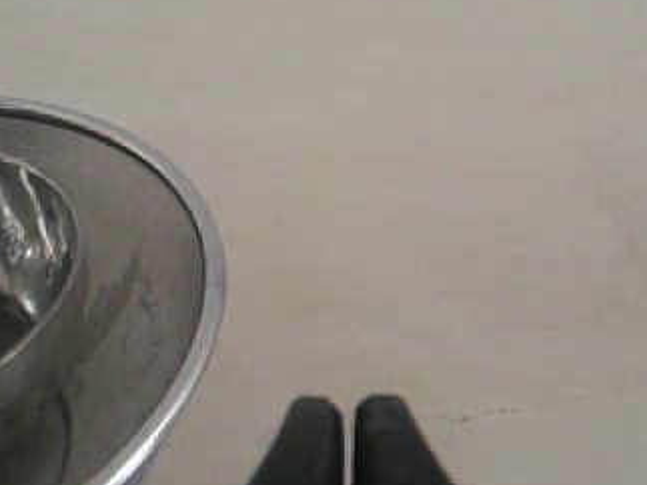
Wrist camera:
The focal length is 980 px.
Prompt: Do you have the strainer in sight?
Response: Yes.

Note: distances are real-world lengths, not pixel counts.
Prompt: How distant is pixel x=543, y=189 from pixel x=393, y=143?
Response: About 7.6 centimetres.

